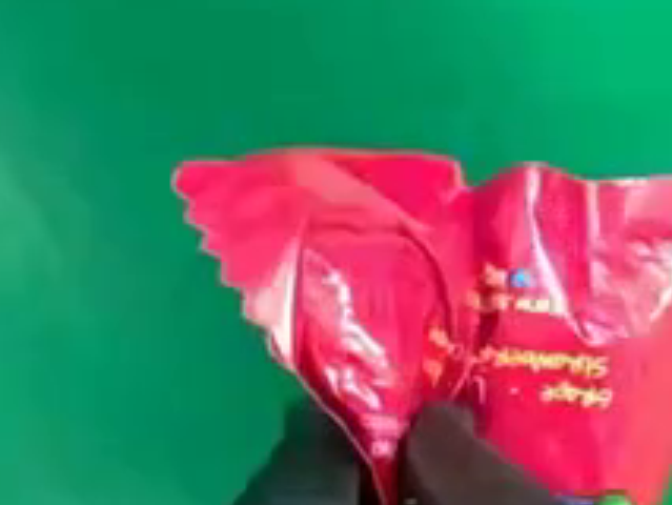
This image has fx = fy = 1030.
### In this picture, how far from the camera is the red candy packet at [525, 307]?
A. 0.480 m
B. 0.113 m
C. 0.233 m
B

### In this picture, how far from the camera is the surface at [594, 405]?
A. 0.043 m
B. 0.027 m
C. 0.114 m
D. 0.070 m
C

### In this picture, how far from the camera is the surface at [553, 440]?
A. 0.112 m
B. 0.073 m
A

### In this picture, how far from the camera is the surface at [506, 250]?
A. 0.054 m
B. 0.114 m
B

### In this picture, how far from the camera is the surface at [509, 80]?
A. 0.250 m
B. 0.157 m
B

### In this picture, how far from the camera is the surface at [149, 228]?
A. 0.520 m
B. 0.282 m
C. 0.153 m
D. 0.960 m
C

